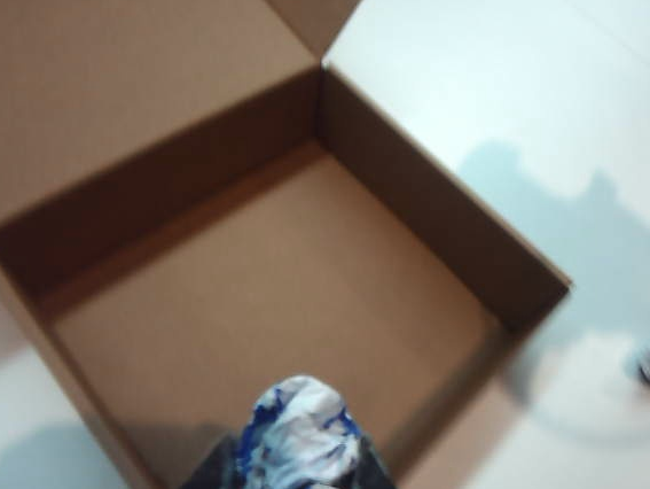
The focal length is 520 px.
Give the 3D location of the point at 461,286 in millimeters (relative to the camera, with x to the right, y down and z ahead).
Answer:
(83, 26, 314)

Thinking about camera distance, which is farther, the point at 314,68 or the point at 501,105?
the point at 501,105

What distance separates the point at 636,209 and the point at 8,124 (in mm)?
391

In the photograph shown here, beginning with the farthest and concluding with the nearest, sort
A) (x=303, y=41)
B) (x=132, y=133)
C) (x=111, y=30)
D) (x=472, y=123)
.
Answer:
1. (x=472, y=123)
2. (x=303, y=41)
3. (x=111, y=30)
4. (x=132, y=133)

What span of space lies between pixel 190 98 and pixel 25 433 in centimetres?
18.0

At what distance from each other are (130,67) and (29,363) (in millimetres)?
157

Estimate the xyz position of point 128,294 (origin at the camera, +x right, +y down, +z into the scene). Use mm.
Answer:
(-105, 27, 284)

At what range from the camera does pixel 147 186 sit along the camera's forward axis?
27.8 cm

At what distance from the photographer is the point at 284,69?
0.30m

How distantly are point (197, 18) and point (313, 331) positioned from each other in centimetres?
18.8

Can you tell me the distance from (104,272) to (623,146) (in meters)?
0.38

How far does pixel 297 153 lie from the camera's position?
0.35m

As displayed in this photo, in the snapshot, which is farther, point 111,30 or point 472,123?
point 472,123

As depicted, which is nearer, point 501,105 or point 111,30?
point 111,30

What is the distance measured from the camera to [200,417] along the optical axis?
25.7cm

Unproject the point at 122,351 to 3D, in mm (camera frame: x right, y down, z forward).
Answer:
(-102, 54, 269)

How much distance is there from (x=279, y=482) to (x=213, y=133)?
0.22 meters

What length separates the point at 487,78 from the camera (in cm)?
41.5

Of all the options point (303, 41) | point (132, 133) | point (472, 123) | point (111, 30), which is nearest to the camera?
point (132, 133)

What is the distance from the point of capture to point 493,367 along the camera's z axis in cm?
25.9

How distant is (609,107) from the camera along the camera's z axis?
1.374 feet

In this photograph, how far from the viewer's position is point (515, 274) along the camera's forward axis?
276mm

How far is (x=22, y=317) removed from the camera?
213 mm
